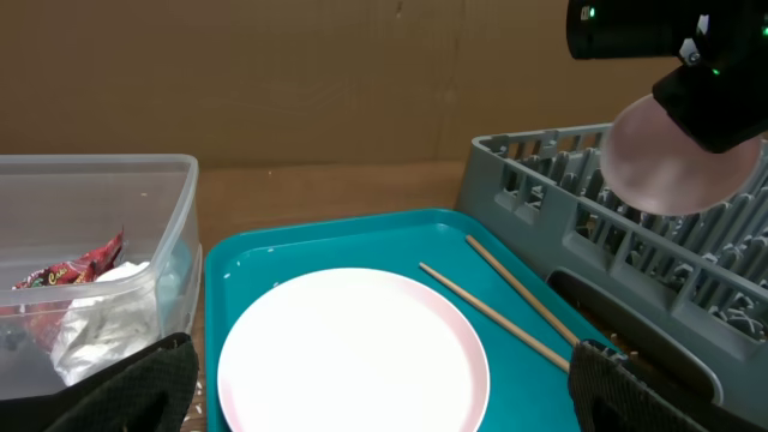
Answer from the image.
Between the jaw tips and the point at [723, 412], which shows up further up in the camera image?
The jaw tips.

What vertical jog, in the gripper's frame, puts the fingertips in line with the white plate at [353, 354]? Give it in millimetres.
Down 153 mm.

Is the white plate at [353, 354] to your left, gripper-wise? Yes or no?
Yes.

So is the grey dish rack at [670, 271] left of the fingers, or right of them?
Right.

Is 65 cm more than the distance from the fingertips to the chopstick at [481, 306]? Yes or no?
Yes.

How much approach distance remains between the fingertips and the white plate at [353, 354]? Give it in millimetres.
151 mm.

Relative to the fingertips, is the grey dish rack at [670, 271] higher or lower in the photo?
Higher.

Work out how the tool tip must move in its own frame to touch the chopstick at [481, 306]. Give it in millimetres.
Right 88 mm; down 156 mm; forward 212 mm.

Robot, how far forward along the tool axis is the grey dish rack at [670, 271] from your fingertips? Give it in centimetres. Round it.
18 cm.

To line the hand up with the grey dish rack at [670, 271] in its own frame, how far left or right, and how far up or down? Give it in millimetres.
Right 224 mm; down 99 mm.

